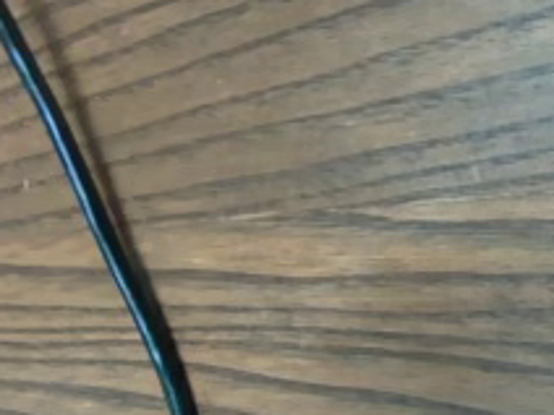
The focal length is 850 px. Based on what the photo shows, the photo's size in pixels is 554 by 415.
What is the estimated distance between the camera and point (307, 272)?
16.8 cm

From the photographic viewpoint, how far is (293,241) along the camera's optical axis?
0.555 feet

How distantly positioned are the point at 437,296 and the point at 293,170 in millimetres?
37

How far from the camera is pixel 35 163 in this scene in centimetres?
21.0

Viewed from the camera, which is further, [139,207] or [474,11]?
[139,207]

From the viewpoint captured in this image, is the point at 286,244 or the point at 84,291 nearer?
the point at 286,244

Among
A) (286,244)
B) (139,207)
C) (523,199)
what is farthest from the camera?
(139,207)

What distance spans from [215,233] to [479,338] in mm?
61

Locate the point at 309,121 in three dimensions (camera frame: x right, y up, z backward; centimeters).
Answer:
(0.7, 1.6, -16.2)

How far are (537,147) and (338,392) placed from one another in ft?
0.212

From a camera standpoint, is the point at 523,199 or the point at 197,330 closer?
the point at 523,199

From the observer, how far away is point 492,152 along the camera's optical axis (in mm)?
141

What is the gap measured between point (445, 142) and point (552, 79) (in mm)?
22

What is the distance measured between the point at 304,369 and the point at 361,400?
0.56 inches

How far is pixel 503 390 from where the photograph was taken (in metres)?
0.147

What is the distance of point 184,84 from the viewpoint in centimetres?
17.9

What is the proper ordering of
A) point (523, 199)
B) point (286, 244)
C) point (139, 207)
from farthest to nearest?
1. point (139, 207)
2. point (286, 244)
3. point (523, 199)

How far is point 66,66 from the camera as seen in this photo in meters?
0.198

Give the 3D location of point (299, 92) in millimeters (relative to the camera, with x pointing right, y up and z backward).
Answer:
(5, 22, -162)

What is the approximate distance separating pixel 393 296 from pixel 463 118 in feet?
0.119

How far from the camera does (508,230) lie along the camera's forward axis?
0.141 m

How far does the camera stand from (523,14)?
0.134m

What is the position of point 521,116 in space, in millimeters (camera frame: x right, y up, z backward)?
(40, 15, -137)
